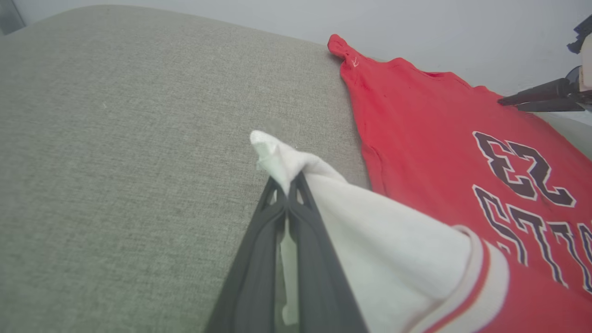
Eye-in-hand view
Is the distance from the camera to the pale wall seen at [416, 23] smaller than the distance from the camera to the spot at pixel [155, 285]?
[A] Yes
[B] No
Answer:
B
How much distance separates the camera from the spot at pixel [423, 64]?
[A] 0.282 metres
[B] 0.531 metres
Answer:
B
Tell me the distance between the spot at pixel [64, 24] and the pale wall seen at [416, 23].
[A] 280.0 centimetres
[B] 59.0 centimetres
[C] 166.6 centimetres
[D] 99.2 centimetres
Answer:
B
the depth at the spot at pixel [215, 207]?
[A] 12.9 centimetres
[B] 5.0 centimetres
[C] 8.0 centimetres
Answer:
A
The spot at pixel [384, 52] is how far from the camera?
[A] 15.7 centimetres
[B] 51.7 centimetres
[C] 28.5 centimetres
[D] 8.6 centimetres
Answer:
B
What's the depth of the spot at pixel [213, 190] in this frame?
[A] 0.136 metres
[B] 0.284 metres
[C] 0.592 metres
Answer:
A
